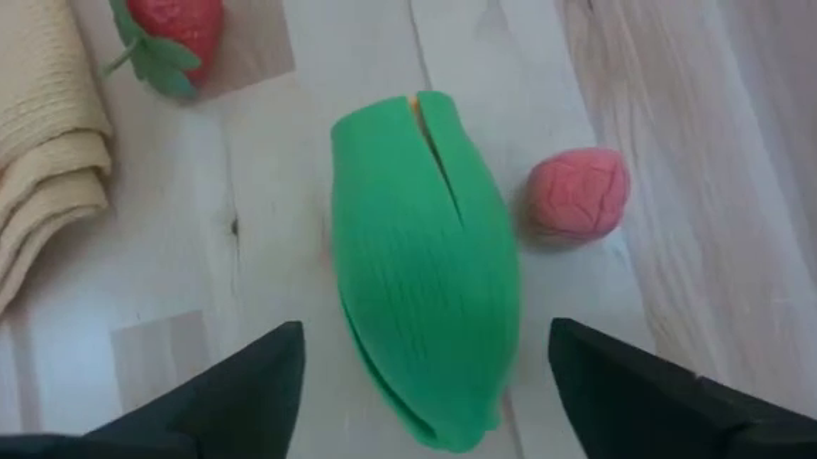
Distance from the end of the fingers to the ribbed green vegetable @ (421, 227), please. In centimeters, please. 2.6
